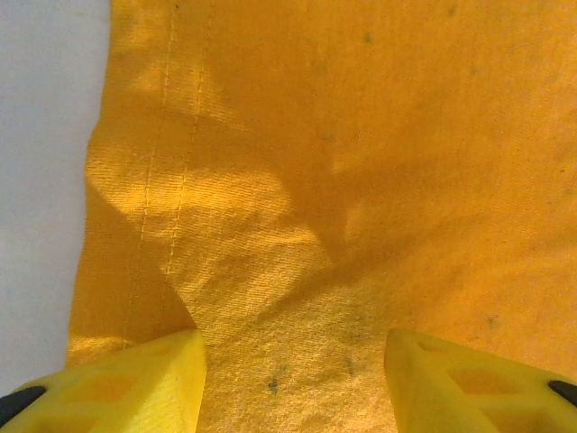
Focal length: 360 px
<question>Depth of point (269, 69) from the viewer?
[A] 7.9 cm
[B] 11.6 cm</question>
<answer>A</answer>
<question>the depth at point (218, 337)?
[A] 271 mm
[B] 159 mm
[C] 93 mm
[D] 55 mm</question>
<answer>C</answer>
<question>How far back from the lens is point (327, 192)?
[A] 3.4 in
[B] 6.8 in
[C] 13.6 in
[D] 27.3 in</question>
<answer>A</answer>
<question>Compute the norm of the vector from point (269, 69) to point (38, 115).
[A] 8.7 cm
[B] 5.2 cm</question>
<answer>B</answer>
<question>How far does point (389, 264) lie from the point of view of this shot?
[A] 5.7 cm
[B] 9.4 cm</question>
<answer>B</answer>
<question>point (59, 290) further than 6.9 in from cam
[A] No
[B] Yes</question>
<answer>A</answer>
